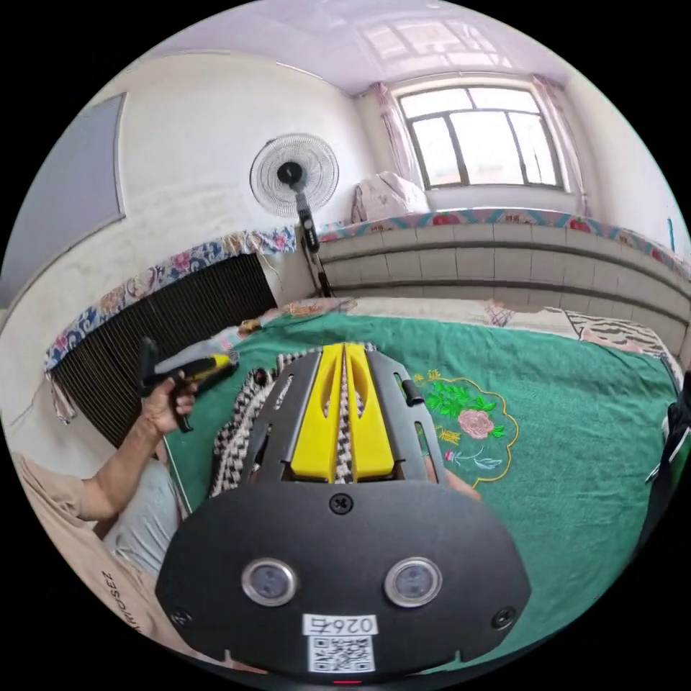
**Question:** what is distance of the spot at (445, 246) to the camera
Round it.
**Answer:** Its depth is about 1.9 m.

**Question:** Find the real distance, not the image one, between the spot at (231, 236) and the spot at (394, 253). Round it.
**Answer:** Somewhere around 1.9 m.

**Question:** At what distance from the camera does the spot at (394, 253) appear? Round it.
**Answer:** 2.3 m from the camera.

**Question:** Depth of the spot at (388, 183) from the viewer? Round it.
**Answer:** Approximately 3.2 m.

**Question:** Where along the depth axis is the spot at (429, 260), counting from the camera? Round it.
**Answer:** The camera is 2.1 m from the spot at (429, 260).

